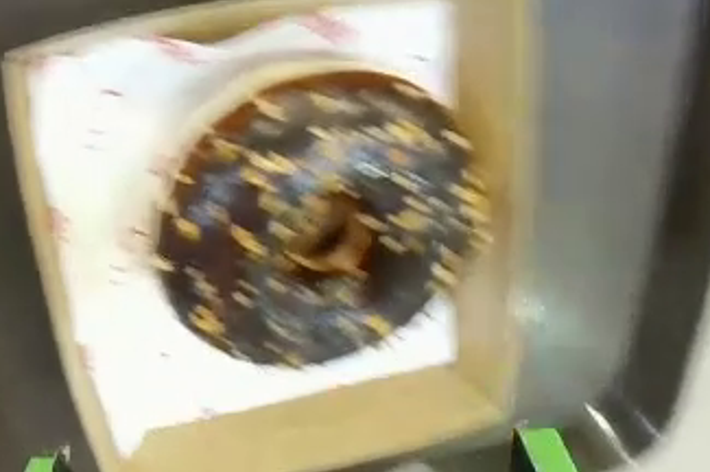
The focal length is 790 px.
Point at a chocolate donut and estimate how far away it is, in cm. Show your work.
Location: (326, 206)
Edge pixels: (177, 314), (454, 123)
Size in pixels = sqrt((454 - 177)^2 + (314 - 123)^2) = 336 px
Real size ≈ 8.9 cm
Depth = focal length * real size / size in pixels = 790 * 8.9 / 336 = 20.9 cm
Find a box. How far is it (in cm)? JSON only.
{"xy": [429, 407], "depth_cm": 25.4}
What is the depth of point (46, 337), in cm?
24.0
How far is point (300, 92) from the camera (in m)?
0.191
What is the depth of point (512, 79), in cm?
20.9
